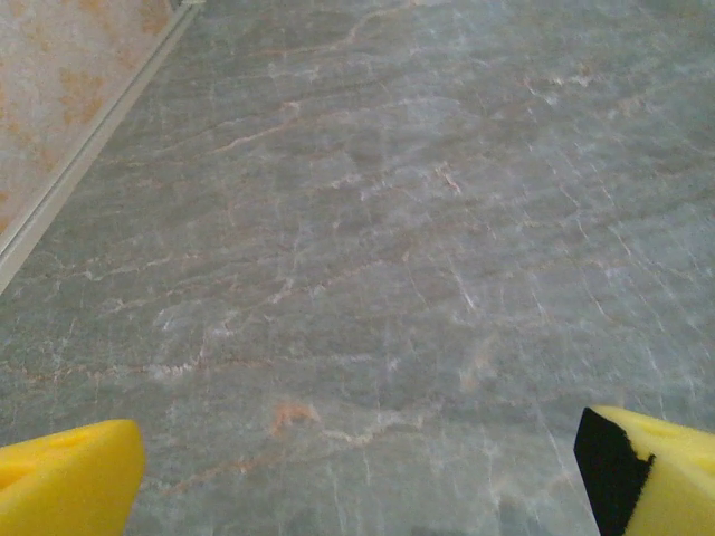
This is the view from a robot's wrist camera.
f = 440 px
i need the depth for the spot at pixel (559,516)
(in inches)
Its depth is about 5.6 in.

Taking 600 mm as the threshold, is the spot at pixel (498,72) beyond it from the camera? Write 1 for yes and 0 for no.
0

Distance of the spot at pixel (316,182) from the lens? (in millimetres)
I'd estimate 242 mm.

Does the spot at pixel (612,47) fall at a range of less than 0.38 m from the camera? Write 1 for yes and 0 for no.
1

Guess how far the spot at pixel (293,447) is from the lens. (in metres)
About 0.166 m from the camera.

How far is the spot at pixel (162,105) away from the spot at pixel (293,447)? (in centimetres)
~25.6 cm

